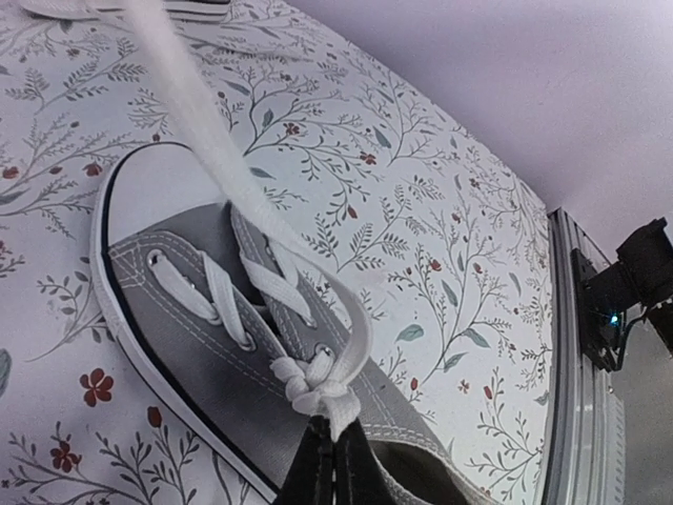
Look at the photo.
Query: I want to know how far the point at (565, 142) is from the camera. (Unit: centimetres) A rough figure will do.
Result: approx. 48 cm
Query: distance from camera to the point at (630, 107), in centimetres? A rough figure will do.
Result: approx. 40 cm
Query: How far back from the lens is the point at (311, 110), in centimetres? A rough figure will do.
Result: approx. 33 cm
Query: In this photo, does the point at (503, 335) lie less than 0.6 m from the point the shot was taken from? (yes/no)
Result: yes
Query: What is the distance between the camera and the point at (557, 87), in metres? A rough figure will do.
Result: approx. 0.44 m
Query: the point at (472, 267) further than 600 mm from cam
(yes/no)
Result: no
